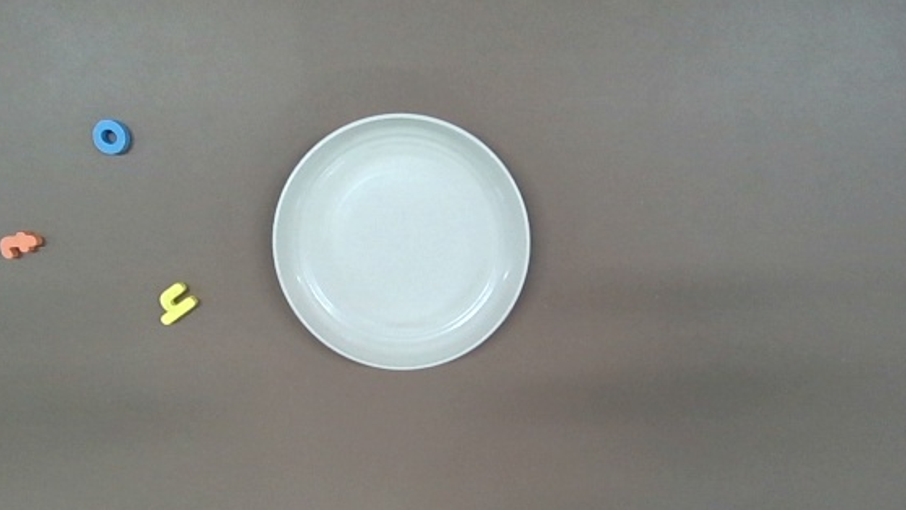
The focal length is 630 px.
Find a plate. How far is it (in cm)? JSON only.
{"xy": [400, 228], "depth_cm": 50.1}
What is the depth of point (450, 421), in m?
0.55
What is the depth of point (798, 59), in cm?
47.1
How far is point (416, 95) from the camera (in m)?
0.48
